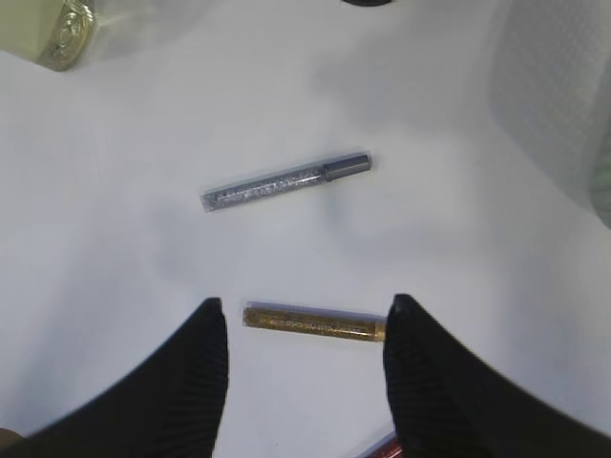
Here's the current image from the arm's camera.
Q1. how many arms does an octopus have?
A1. An octopus has eight arms.

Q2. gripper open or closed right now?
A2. It's open, with a clear gap between the two fingers.

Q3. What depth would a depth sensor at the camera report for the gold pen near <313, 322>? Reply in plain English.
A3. 341 millimetres or so.

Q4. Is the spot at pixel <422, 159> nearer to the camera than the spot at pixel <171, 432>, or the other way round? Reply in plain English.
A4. The spot at pixel <171, 432>, by the look of it.

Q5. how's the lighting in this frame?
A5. Fairly even, with soft shadows

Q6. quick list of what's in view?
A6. Grey stick, gold-brown stick, part of a red stick, translucent container, yellowish clear object, black gripper fingers, white surface

